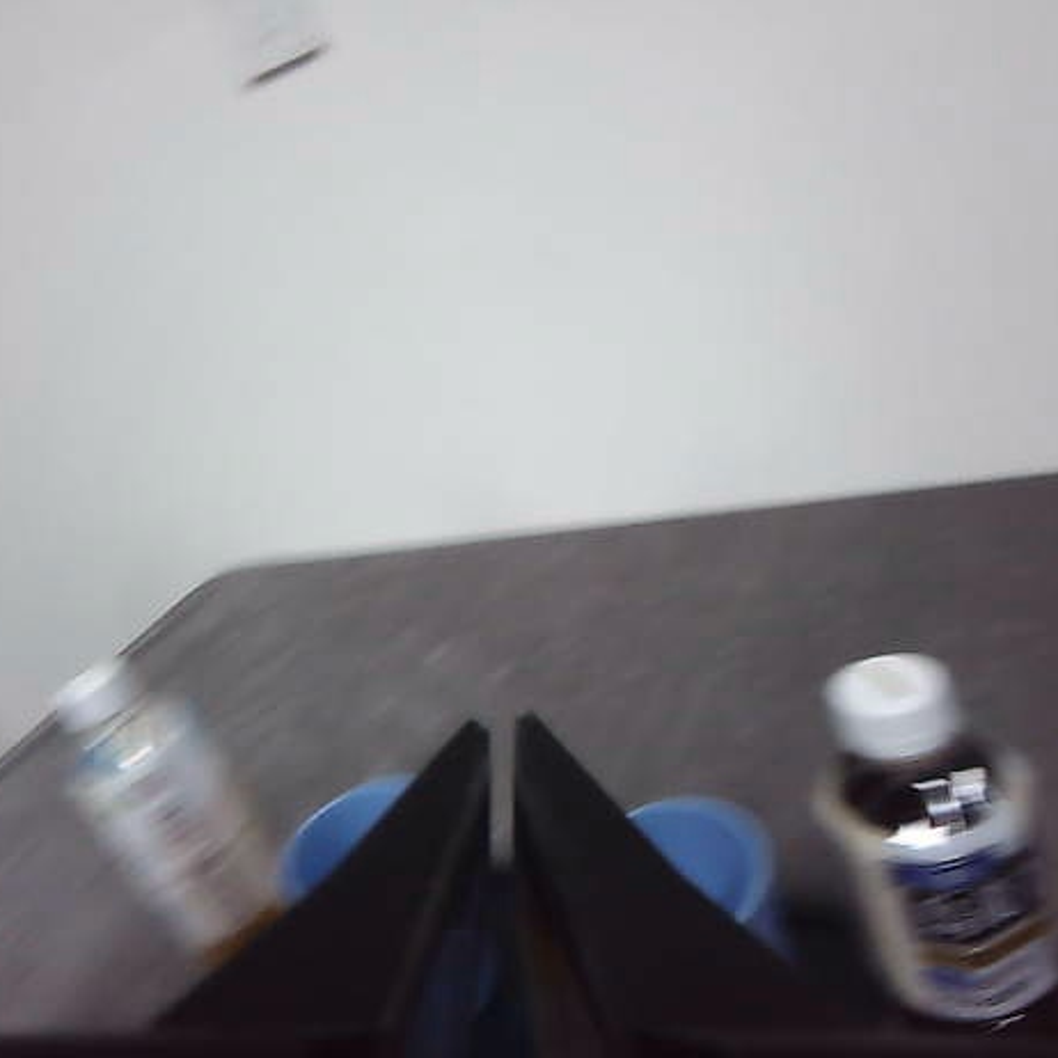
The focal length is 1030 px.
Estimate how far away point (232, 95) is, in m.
0.888
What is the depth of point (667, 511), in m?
0.920
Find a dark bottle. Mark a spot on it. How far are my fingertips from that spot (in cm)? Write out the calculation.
Where the fingertips would meet: pixel (505, 753), depth: about 12.3 cm
Dark bottle: pixel (933, 853), depth: about 29.8 cm
Ahead = object depth - fingertip depth = 29.8 - 12.3 = 17.5 cm
Right of the fingertips: about 12.4 cm
Down from the fingertips: about 7.0 cm
Straight-line distance = sqrt(ahead^2 + right^2 + down^2) = sqrt(17.5^2 + 12.4^2 + 7.0^2) = 22.6 cm
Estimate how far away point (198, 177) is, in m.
0.944
